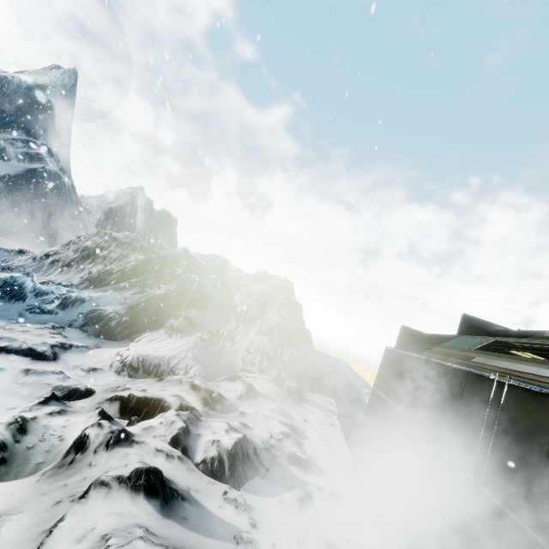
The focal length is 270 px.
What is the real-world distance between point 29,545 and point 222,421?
3.46 metres

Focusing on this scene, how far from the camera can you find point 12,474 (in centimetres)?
373

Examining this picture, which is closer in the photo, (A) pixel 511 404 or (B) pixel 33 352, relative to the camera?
(A) pixel 511 404

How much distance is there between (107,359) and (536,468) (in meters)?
10.2

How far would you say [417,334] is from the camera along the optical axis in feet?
31.6

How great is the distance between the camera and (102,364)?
341 inches

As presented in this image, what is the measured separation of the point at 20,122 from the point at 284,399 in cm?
6010

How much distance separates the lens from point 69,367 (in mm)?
7754

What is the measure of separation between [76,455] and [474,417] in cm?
583

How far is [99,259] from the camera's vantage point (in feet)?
60.8

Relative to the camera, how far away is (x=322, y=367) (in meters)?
13.2

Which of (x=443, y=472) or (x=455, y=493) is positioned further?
(x=443, y=472)

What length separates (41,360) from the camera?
7.45 meters

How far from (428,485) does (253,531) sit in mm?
3113

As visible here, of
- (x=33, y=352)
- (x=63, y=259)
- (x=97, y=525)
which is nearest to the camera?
(x=97, y=525)

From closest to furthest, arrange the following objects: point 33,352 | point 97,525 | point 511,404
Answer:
1. point 97,525
2. point 511,404
3. point 33,352

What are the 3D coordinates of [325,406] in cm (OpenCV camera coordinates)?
(195, 503, 1048)

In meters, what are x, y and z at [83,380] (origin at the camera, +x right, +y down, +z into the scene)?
(-5.16, 2.86, 7.41)

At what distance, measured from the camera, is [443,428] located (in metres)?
4.80

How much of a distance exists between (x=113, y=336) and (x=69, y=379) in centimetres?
441

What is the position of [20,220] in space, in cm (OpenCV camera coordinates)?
(-2974, -637, 3209)

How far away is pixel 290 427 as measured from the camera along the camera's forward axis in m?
6.73

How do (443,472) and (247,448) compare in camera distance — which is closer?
(443,472)
